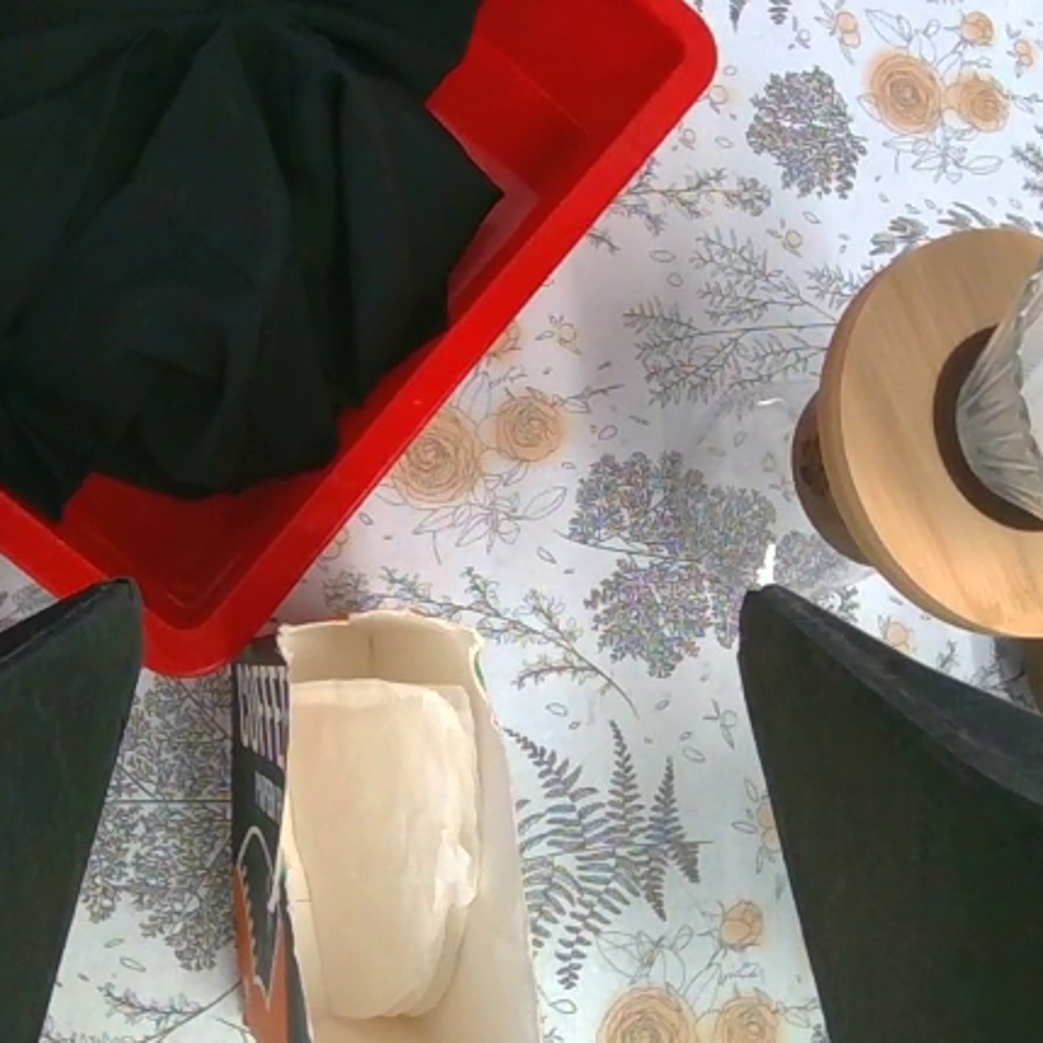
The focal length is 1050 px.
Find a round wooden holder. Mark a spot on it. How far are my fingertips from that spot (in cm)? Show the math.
Where the fingertips would meet: at (441, 603), depth ≈ 14.9 cm
Round wooden holder: at (1007, 574), depth ≈ 29.0 cm
Forward = object depth - fingertip depth = 29.0 - 14.9 = 14.1 cm
Right of the fingertips ≈ 15.6 cm
Down from the fingertips ≈ 1.0 cm
Distance = √(forward² + right² + down²) = √(14.1² + 15.6² + 1.0²) = 21.1 cm
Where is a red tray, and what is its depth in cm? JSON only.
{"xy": [562, 100], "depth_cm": 42.9}
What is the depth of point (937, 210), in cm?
48.0
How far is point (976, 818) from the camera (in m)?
0.084
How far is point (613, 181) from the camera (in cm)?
35.5
